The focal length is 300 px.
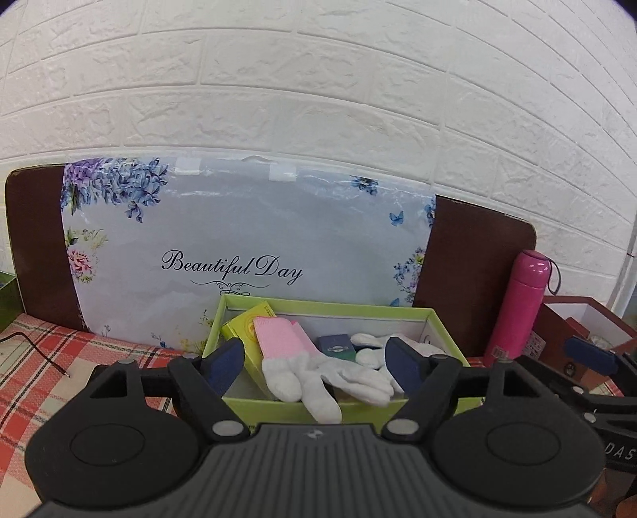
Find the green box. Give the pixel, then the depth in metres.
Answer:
[436, 319], 0.367 metres

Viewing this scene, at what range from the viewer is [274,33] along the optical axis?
0.848ft

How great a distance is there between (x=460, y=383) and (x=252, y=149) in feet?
1.03

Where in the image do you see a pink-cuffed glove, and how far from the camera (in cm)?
[287, 359], 27.3 cm

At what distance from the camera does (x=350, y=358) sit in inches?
13.67

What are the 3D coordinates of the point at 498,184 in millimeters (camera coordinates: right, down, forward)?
(267, -124, 358)

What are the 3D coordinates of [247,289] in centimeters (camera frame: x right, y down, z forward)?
(-8.2, 2.4, 35.8)

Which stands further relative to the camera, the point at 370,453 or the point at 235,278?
the point at 235,278

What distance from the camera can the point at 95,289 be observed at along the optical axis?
1.092 feet

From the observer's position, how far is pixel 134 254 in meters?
0.32

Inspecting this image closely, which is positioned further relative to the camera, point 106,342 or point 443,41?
point 106,342

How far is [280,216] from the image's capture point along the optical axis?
326 millimetres

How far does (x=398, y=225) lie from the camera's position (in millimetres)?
344

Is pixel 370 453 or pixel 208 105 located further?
pixel 208 105

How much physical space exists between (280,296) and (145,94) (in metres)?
0.31

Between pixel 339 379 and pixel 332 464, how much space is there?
0.20m

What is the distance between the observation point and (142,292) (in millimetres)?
344

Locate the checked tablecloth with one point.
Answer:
(36,359)

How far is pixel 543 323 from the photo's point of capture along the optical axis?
396 mm

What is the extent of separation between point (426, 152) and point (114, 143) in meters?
0.40
